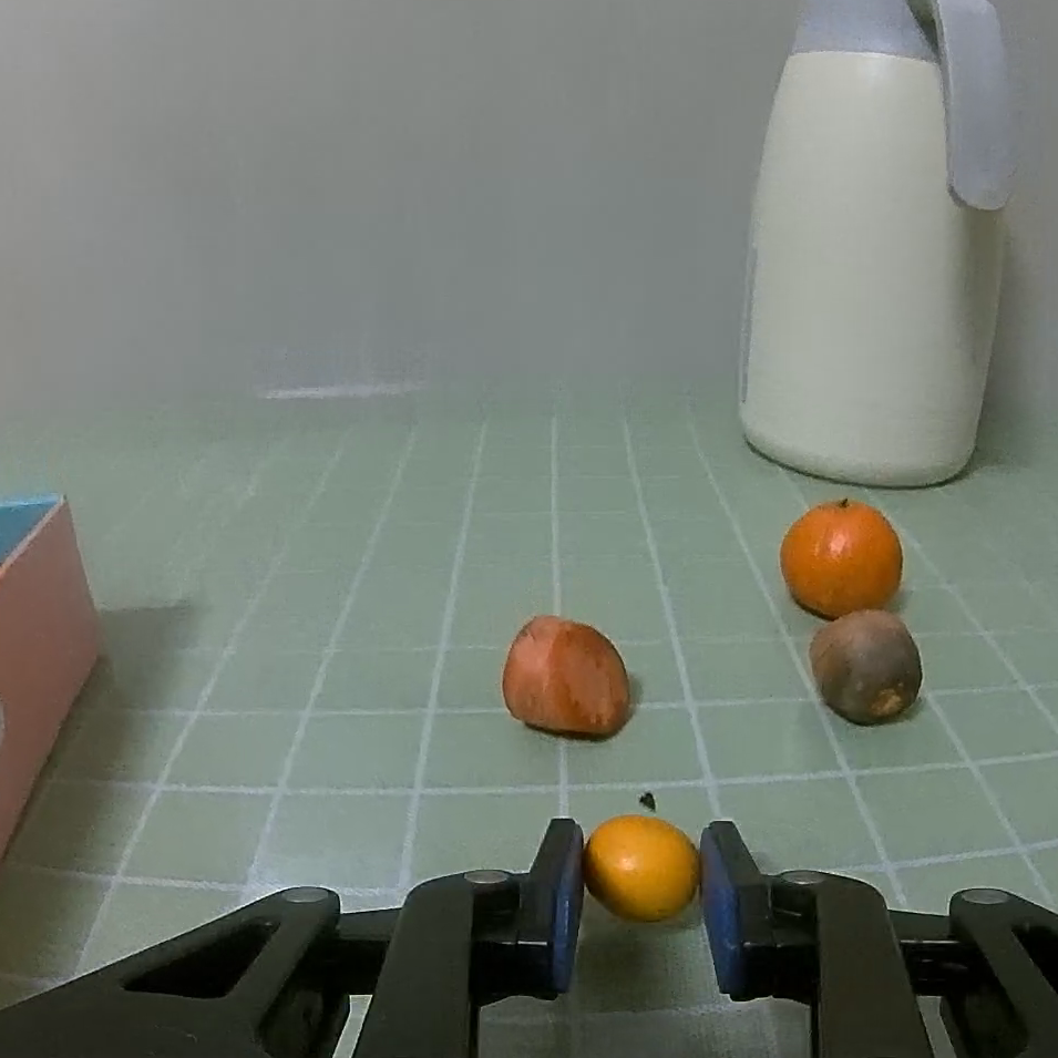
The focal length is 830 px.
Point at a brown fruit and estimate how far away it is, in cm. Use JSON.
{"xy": [866, 665], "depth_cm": 21.7}
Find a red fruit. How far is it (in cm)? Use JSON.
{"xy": [564, 676], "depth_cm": 20.8}
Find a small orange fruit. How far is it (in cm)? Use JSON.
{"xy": [642, 866], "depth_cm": 13.7}
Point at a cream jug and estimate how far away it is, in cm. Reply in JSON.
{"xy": [866, 255], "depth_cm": 32.7}
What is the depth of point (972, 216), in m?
0.314
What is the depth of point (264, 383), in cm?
46.3
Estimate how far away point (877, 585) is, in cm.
26.4
